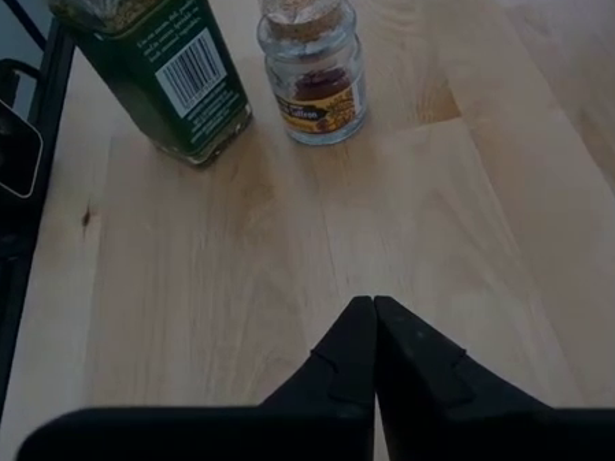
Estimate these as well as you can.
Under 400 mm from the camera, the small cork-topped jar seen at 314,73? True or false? True.
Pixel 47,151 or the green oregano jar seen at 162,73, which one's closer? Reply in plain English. Of the green oregano jar seen at 162,73 and pixel 47,151, the shallower in depth is the green oregano jar seen at 162,73.
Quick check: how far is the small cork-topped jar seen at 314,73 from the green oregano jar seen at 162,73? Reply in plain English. The estimated distance from the green oregano jar seen at 162,73 to the small cork-topped jar seen at 314,73 is 59 mm.
